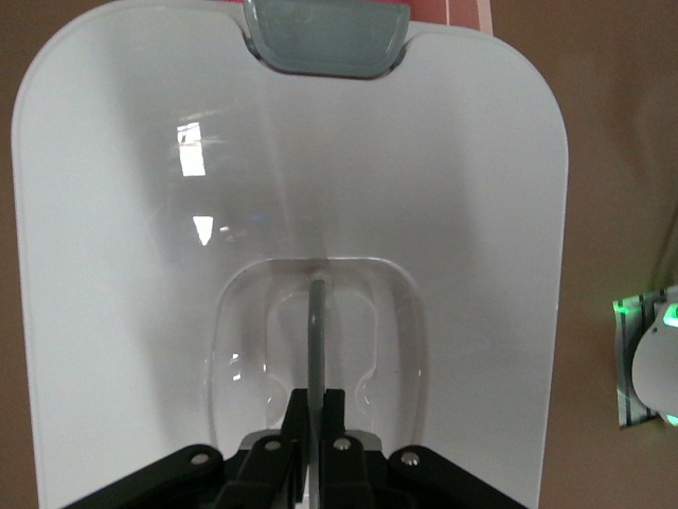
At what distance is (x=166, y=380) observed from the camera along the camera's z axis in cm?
18.6

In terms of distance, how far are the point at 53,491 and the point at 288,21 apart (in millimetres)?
215

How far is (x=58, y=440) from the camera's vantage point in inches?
6.69

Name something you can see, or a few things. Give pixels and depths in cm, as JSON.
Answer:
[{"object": "lid", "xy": [159, 264], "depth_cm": 18.1}]

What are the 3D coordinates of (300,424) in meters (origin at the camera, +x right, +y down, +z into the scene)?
(-0.014, 0.054, 0.133)

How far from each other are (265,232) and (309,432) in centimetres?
8.9

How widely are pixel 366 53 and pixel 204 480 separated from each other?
0.527 feet

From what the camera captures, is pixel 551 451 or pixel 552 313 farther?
pixel 551 451

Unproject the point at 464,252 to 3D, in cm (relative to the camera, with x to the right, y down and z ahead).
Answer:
(5.8, -0.3, 19.5)

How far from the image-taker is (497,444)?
20.7cm

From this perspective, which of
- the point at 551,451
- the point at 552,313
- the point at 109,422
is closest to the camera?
the point at 109,422

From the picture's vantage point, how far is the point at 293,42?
164 mm

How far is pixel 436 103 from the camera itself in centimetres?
17.7

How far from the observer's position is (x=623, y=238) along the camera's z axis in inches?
21.91

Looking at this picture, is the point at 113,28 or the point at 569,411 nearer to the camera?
the point at 113,28

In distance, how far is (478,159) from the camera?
0.184 meters

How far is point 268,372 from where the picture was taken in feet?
0.629

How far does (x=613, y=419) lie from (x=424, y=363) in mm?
547
